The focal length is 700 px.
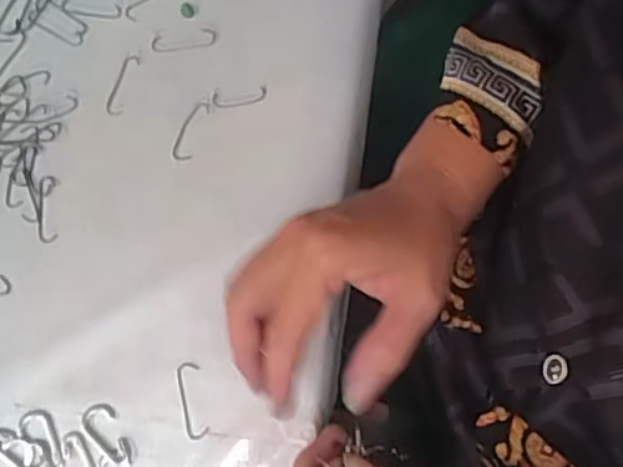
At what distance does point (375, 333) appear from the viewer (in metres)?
0.293

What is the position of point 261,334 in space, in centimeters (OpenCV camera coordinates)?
(-2.3, 4.5, 31.7)

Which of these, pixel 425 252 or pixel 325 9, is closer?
pixel 425 252

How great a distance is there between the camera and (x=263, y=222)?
16.56 inches

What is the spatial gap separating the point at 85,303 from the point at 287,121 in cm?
16.3

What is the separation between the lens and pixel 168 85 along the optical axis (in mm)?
453

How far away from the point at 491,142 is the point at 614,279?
0.315 ft

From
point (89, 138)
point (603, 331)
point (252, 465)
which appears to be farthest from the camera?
point (89, 138)

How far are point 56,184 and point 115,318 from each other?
0.306 feet

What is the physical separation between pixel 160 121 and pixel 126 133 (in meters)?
0.023

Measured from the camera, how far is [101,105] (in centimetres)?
45.3

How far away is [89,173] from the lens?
1.441ft

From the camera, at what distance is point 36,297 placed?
16.48 inches

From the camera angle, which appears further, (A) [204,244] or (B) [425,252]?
(A) [204,244]

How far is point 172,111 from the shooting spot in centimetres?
44.8

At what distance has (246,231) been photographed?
419 mm

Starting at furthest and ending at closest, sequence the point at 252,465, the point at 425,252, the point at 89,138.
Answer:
the point at 89,138 > the point at 252,465 > the point at 425,252

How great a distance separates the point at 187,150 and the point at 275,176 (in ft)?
0.195

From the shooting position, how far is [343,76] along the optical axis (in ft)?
1.469

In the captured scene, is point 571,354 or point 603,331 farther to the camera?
point 571,354

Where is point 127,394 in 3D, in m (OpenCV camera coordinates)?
(-0.103, 0.091, 0.401)

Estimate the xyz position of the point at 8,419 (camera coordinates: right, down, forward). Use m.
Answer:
(-0.169, 0.104, 0.400)

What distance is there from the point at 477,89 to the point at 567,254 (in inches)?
3.97
